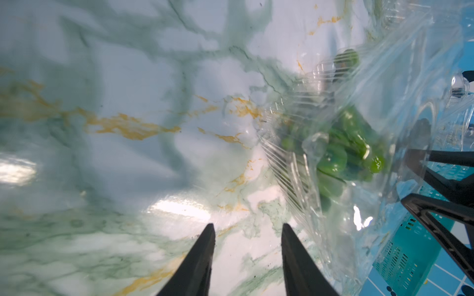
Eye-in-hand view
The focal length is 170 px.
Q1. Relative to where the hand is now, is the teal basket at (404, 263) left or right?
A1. Right.

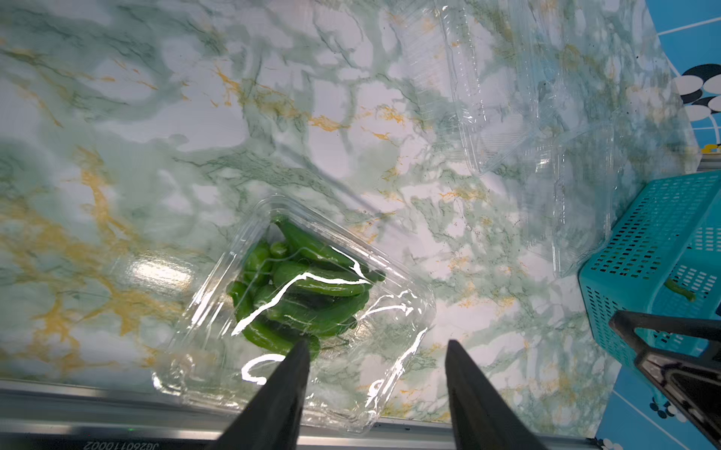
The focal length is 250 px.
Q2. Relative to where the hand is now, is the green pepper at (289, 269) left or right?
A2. Left.

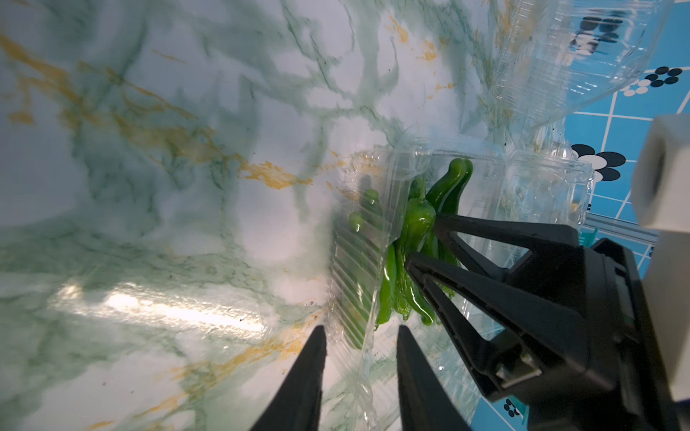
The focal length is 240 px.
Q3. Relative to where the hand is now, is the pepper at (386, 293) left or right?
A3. Right.

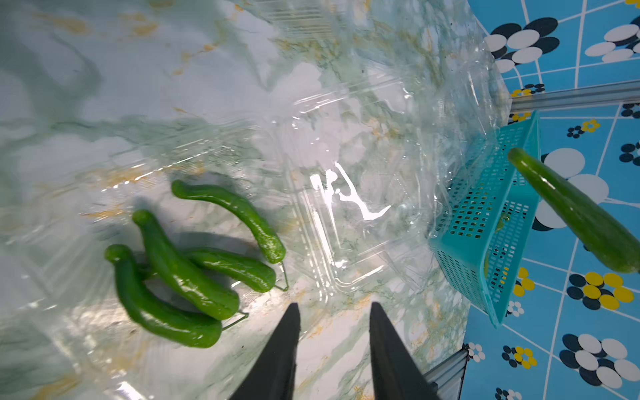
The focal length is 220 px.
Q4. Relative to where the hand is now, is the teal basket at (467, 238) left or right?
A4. Right.

